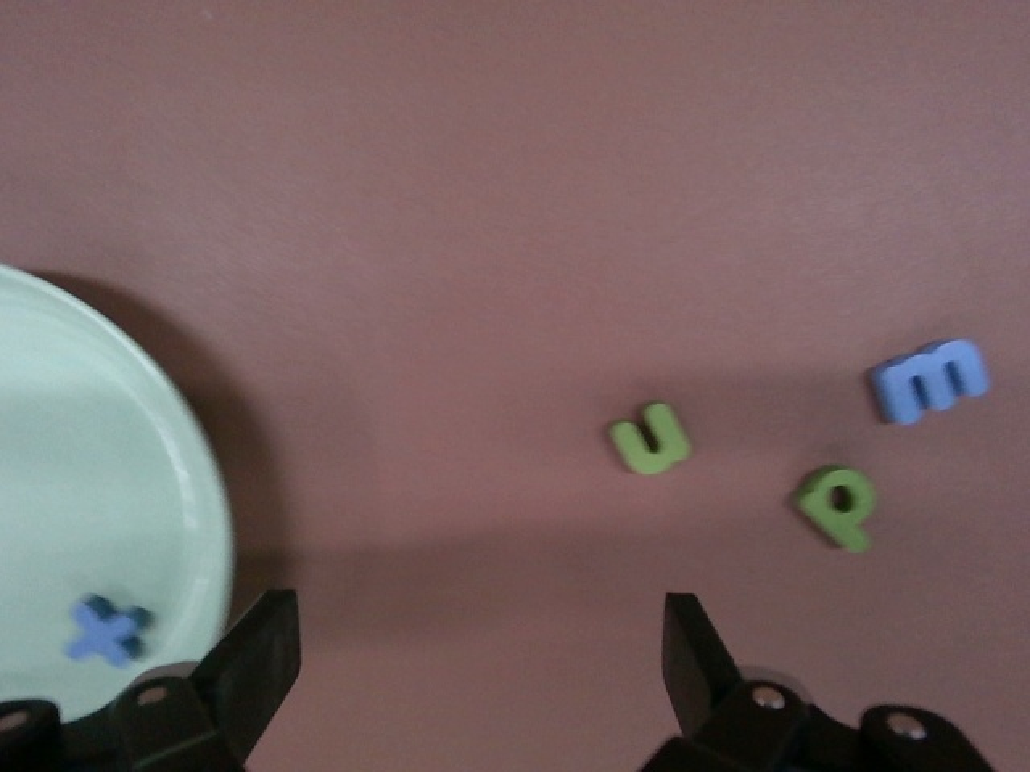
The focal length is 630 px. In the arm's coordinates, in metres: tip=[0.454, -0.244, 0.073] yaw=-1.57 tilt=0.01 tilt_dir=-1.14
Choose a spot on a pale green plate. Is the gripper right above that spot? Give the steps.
Pale green plate: pixel (113, 497)
Going straight down, the gripper lands at: (492, 533)
Offset right in the image: about -0.146 m
Offset up in the image: about 0.018 m
Image right, in the arm's axes = (cos(yaw), sin(yaw)) = (cos(-1.57), sin(-1.57)) = (0.001, -1.000)
Image up, in the arm's axes = (-sin(yaw), cos(yaw)) = (1.000, 0.001)
Move = offset right * image right + offset up * image up = -0.146 * (0.001, -1.000) + 0.018 * (1.000, 0.001) = (0.018, 0.146) m
Goal = tip + move = (0.454, -0.244) + (0.018, 0.146) = (0.472, -0.098) m
Distance to move = sqrt(0.018^2 + 0.146^2) = 0.147 m
Lined up (within 0.02 m)? 0.147 >= 0.02, so no
